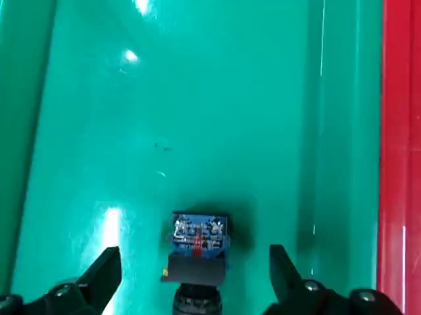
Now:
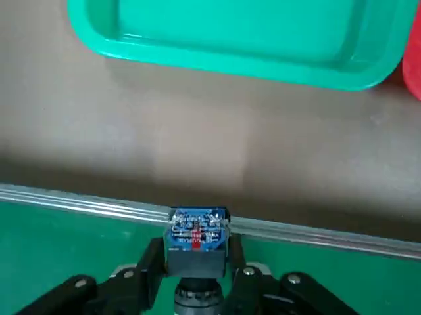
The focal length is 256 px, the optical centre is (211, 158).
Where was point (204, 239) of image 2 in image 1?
moved
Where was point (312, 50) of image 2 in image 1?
out of view
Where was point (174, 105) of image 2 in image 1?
out of view
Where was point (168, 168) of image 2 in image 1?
out of view
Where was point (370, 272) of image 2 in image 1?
out of view
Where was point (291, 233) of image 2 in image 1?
out of view
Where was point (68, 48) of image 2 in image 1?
out of view
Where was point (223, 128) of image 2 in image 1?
out of view
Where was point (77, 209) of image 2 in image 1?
out of view
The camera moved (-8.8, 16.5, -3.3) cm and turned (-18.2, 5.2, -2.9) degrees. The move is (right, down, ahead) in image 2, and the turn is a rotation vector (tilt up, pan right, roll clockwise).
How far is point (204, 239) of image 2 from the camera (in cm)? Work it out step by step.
Same point in image 1: it moved, so can't triangulate
Depth by eye ≈ 14.0 cm
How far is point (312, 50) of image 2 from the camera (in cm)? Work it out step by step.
Same point in image 1: out of view, so can't triangulate
Depth by eye ≈ 22.3 cm
